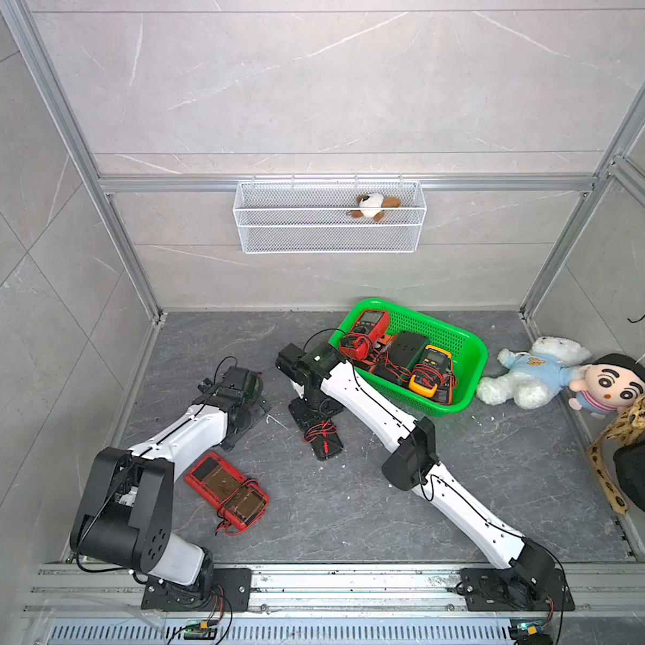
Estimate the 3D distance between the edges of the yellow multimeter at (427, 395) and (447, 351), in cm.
13.4
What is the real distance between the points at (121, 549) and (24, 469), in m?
0.449
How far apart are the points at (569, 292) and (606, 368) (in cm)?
31.0
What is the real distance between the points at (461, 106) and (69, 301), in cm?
93.1
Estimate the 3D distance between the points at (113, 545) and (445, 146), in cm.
95.6
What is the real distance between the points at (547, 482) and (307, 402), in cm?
57.3
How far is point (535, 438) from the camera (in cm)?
96.2
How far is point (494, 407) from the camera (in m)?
1.005
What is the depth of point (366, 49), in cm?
73.4
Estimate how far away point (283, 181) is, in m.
0.913
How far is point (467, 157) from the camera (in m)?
0.903
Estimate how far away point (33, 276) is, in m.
0.759
